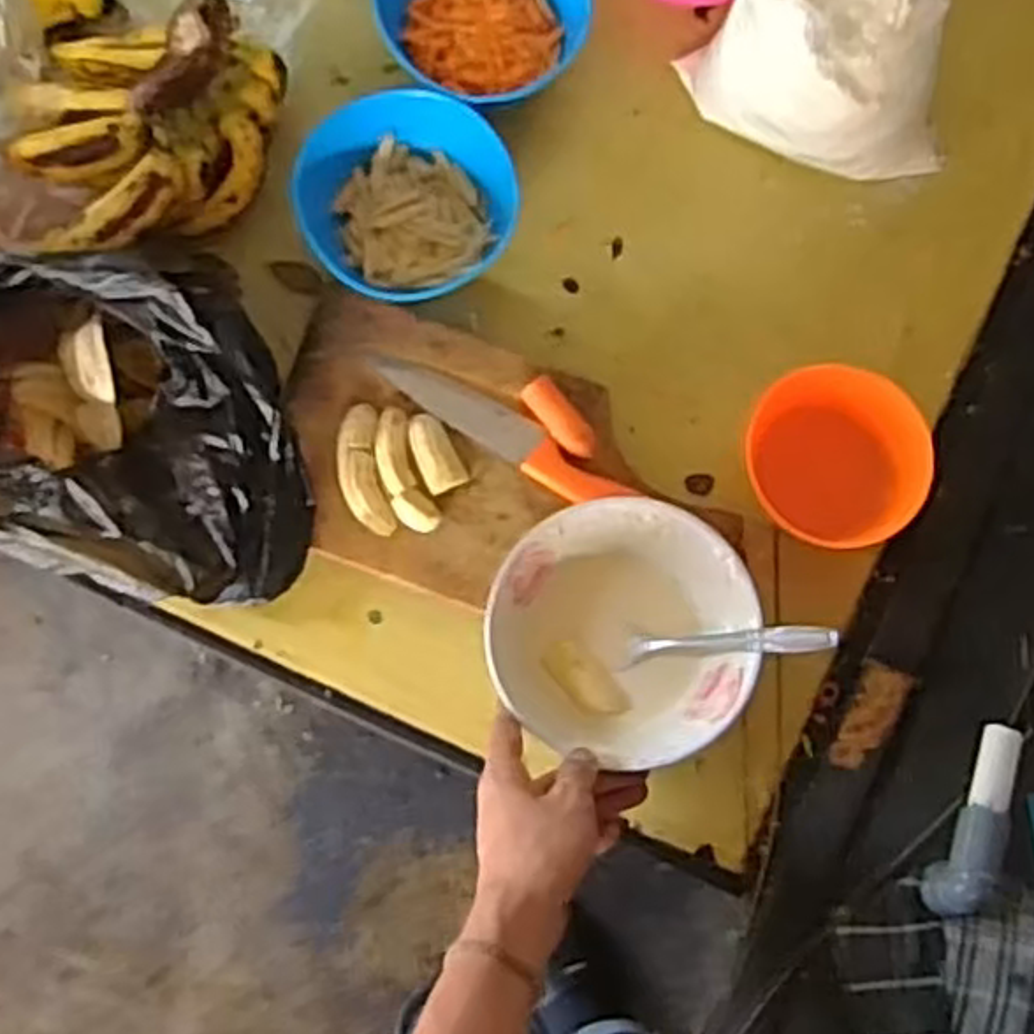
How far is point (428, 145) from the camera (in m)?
0.699
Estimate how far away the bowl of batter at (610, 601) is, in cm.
71.2
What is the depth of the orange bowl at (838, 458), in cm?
71.5
